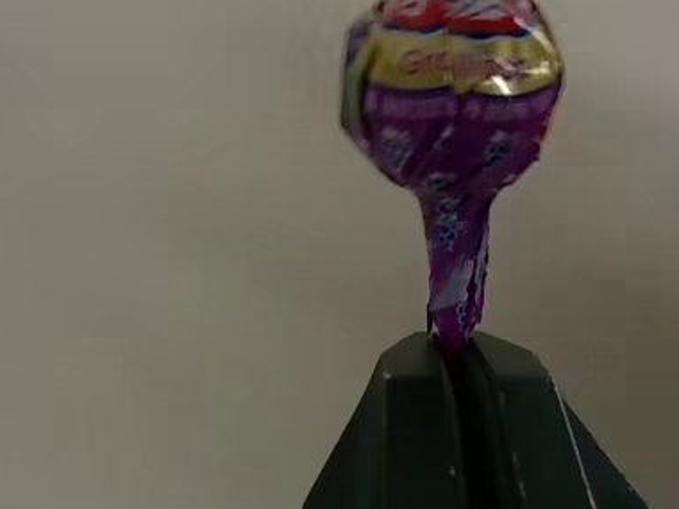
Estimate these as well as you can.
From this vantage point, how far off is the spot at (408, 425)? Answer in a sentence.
From the viewpoint of this photo, the spot at (408, 425) is 6.8 cm away.
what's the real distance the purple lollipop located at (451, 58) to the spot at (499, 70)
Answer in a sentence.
Measured point to point, the purple lollipop located at (451, 58) and the spot at (499, 70) are 0.6 cm apart.
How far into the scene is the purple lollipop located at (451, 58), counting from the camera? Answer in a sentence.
In camera coordinates, the purple lollipop located at (451, 58) has a depth of 8.7 cm.
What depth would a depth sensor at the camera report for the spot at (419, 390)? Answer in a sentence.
From where the picture was taken, the spot at (419, 390) is about 7.4 cm away.
